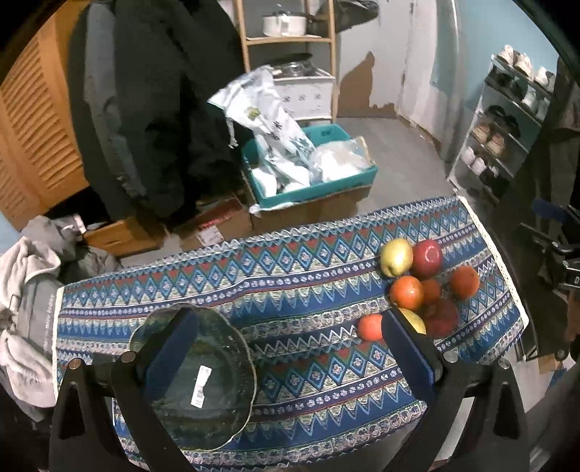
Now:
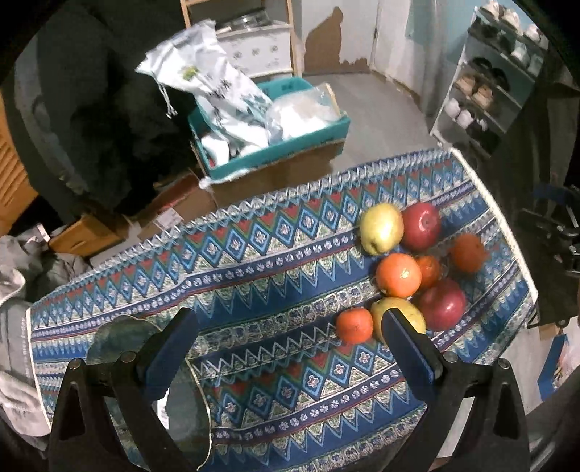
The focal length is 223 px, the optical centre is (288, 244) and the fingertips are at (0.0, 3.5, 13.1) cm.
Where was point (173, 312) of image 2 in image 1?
[226, 306]
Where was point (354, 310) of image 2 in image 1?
[371, 317]
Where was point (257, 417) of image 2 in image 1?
[290, 394]
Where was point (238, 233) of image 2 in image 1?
[288, 251]
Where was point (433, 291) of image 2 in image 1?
[434, 308]
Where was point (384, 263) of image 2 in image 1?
[396, 283]
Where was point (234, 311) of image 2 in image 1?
[282, 309]
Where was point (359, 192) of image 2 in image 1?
[382, 229]
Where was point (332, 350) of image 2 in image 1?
[354, 346]
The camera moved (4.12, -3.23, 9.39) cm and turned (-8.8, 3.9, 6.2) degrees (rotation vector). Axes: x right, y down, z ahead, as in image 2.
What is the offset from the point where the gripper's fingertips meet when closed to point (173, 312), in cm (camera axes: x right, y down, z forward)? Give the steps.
In image 1: (226, 306)
Lens distortion: too large to triangulate
Depth by eye ~ 27.4 cm
Right of the camera ~ -16.3 cm
Down from the camera ~ 9.6 cm
From the fingertips = (right, down, depth) - fingertips = (-16.3, 9.6, 27.4) - (0.0, 3.5, 13.1) = (-16.3, 6.1, 14.3) cm
Between the fingers? no
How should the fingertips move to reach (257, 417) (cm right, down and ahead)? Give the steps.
In image 1: (290, 394)
Lens distortion: too large to triangulate
Depth by eye ~ 20.2 cm
Right of the camera ~ -3.7 cm
Down from the camera ~ 20.3 cm
From the fingertips = (right, down, depth) - fingertips = (-3.7, 20.3, 20.2) - (0.0, 3.5, 13.1) = (-3.7, 16.8, 7.1) cm
Between the fingers? no
